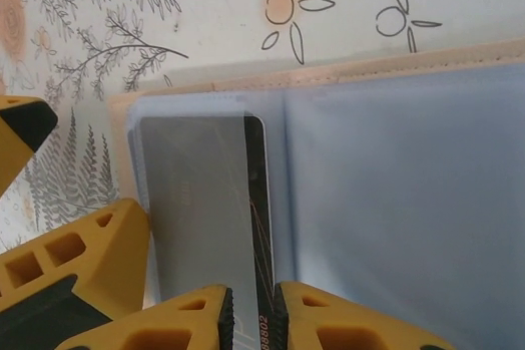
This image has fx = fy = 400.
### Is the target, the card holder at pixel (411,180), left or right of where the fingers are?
right

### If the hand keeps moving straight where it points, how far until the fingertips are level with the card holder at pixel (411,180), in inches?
about 0.4 in

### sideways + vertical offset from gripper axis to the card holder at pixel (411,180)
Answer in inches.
1.4 in right / 1.1 in up

